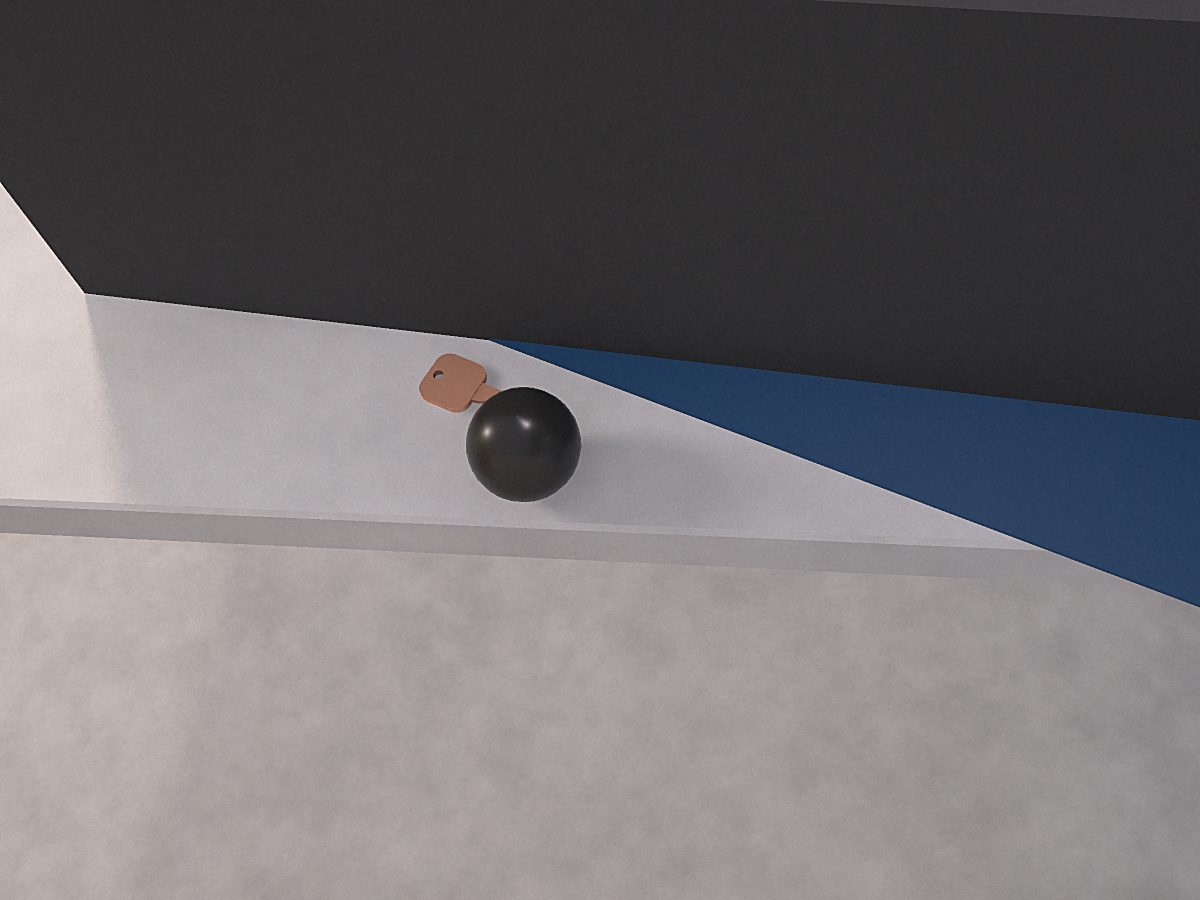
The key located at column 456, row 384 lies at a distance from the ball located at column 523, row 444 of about 2.7 in.
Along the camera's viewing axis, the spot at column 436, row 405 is 18.5 in out.
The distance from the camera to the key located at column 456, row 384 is 18.6 in.
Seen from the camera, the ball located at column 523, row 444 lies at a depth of 16.3 in.
